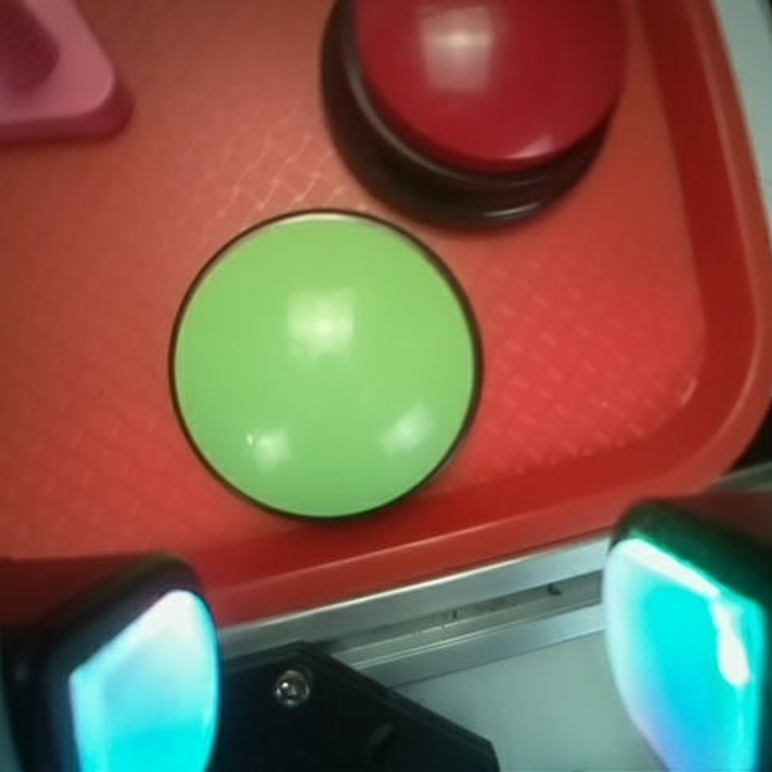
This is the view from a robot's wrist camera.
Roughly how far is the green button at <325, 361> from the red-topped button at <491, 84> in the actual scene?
7.9 cm
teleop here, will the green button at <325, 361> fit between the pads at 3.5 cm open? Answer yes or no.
no
